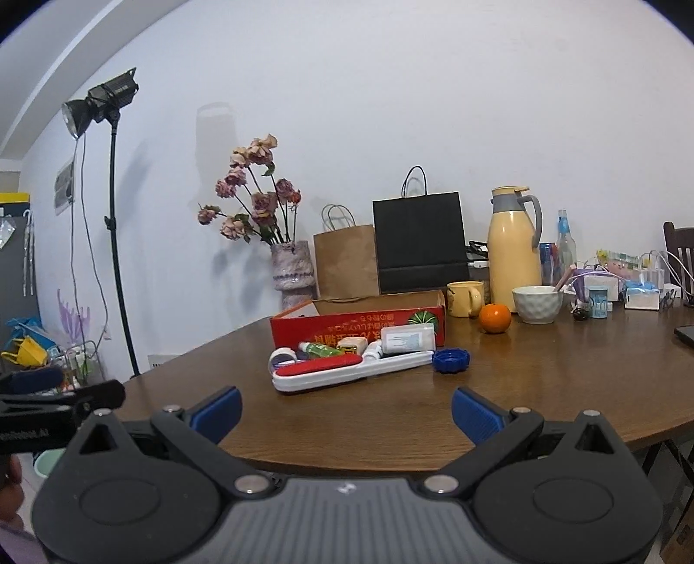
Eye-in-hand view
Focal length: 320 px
Q1. How far does the camera sit from the point at x=130, y=373? Roughly is fine.
A1. Relative to the camera, the point at x=130, y=373 sits at a depth of 1.48 m.

Q2. Tell me the distance from the viewpoint to the point at x=463, y=98. Roughly is fine.
A2. From the viewpoint of this photo, the point at x=463, y=98 is 0.84 m away.

Q3. At what distance from the camera does the point at x=89, y=318 appear? Roughly is fine.
A3. The camera is separated from the point at x=89, y=318 by 1.53 m.

Q4. Check which of the point at x=501, y=398 and the point at x=467, y=384 is farther from the camera.
A4. Checking the point at x=501, y=398 against the point at x=467, y=384, the farther from the camera turns out to be the point at x=467, y=384.

Q5. What's the range from the camera to the point at x=83, y=391? Roughly is fine.
A5. From the look of it, the point at x=83, y=391 is 0.14 m from the camera.

Q6. Please determine how far apart the point at x=501, y=398 and the point at x=467, y=384 are. Roughly is fine.
A6. Measured in 3D, the distance from the point at x=501, y=398 to the point at x=467, y=384 is 0.06 m.

Q7. What depth does the camera see the point at x=515, y=264 at? Roughly is fine.
A7. Measured from the camera, the point at x=515, y=264 is 0.69 m away.

